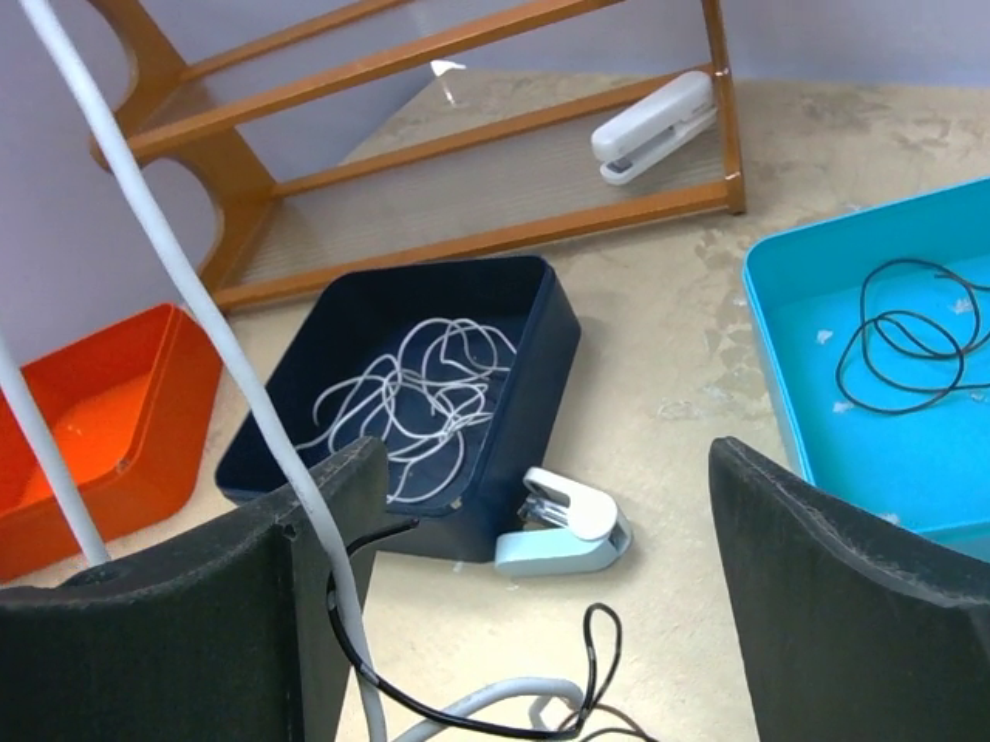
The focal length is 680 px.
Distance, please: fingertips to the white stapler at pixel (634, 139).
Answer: Approximately 15.4 inches
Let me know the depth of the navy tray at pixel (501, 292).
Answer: Approximately 18.3 inches
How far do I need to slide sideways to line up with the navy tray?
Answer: Left by 1.3 inches
